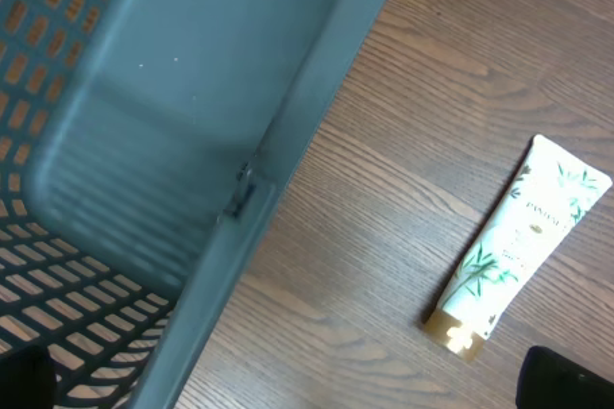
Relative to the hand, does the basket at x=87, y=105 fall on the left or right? Left
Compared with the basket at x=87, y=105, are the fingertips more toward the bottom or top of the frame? Bottom
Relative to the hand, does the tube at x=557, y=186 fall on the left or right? Right
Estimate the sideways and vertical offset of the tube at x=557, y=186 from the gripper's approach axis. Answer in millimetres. Right 249 mm and down 76 mm
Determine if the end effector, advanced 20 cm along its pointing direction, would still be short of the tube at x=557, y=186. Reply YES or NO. YES
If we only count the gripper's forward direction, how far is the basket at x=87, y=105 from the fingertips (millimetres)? ~396 mm
